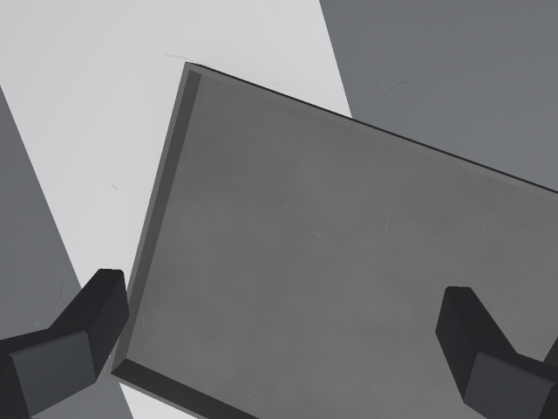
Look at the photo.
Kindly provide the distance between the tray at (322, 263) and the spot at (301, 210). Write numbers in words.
three centimetres
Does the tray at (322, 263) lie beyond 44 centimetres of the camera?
no
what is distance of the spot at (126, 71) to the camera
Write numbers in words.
twenty-six centimetres
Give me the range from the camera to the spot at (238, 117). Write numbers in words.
twenty-five centimetres
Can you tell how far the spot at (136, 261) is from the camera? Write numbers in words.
twenty-six centimetres
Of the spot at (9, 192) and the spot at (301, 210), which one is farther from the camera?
the spot at (9, 192)
